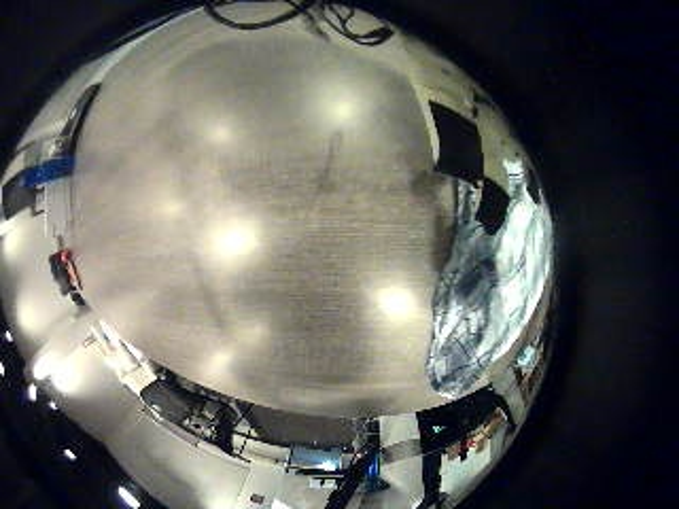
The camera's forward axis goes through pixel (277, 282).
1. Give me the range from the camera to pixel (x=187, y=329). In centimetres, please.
19.2 centimetres
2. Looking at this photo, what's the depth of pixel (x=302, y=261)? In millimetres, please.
114 millimetres
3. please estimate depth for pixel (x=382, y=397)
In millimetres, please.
157 millimetres
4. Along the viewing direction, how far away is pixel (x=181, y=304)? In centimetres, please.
17.4 centimetres
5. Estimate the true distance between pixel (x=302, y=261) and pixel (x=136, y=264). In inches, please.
8.6 inches
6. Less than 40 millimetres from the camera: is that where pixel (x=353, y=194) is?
No
